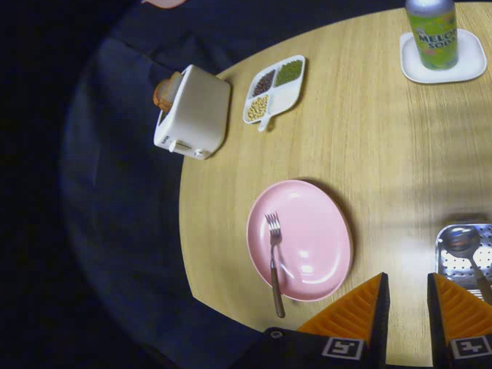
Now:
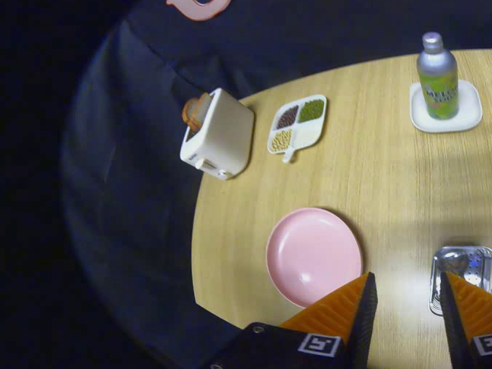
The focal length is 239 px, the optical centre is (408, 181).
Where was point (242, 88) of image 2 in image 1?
[221, 64]
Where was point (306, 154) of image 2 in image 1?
[283, 120]
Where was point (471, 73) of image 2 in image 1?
[470, 23]
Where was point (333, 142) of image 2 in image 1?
[313, 103]
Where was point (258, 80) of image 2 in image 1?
[236, 53]
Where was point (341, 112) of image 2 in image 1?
[321, 71]
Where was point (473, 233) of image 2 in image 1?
[483, 202]
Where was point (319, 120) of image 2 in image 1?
[297, 81]
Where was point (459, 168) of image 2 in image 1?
[462, 124]
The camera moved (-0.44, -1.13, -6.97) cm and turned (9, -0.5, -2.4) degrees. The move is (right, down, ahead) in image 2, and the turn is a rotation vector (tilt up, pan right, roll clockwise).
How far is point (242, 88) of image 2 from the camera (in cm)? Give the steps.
In image 1: (221, 64)
Lens distortion: too large to triangulate
Depth ≈ 71.6 cm
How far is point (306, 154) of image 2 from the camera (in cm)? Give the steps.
In image 1: (283, 120)
Lens distortion: too large to triangulate
Depth ≈ 48.9 cm
